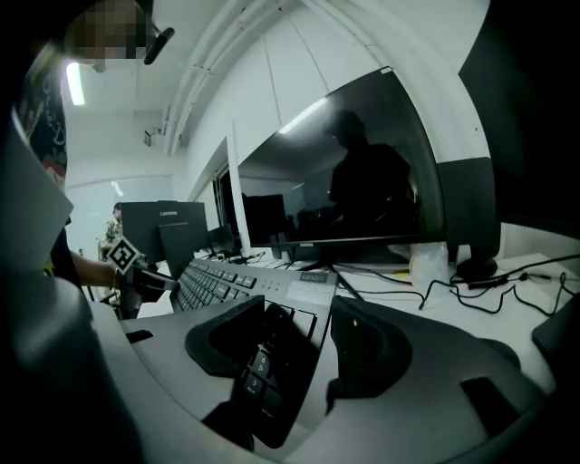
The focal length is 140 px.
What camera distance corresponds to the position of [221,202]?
1.650 metres

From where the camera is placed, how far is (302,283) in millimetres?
105

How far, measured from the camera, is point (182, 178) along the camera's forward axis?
7.586 feet

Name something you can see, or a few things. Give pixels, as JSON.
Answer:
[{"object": "keyboard", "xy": [227, 281]}]

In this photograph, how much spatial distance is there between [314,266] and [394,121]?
1.383 ft

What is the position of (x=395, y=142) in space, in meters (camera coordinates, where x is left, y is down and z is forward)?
(-0.181, -0.159, 0.191)

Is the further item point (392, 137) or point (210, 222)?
point (210, 222)

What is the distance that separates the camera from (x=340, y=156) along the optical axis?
26.6 cm

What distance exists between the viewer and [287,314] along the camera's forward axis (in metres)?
0.095

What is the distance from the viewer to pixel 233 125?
915 mm

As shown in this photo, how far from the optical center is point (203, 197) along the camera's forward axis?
1999 millimetres

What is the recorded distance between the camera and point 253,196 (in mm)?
505

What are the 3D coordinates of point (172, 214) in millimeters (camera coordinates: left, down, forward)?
(723, -93, 640)

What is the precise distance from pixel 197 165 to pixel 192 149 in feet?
1.854

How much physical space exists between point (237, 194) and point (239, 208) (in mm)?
111

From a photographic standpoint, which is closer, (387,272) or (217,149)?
(387,272)

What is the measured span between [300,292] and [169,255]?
79.4 centimetres

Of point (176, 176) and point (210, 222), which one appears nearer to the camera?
point (210, 222)
